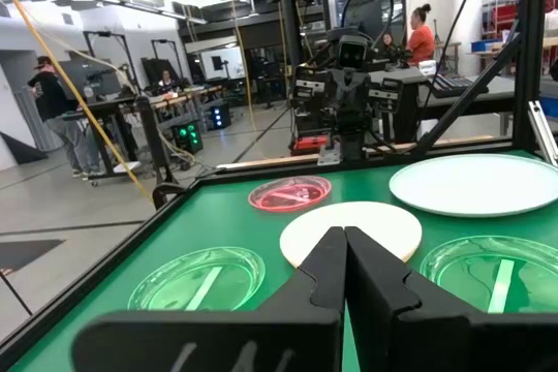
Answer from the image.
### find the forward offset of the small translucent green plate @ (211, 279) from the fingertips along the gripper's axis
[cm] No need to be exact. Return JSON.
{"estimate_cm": 27}

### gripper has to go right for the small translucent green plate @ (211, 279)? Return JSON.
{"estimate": false}

